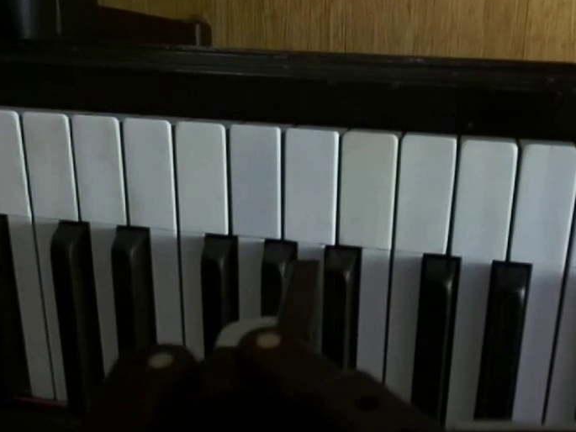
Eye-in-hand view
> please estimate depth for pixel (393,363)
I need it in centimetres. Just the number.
26.5
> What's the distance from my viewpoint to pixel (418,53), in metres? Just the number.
0.929
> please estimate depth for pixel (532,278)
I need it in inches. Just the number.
9.4
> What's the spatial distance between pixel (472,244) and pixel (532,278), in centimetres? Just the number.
2.8
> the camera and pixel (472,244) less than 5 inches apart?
No
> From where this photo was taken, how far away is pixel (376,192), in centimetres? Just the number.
24.7
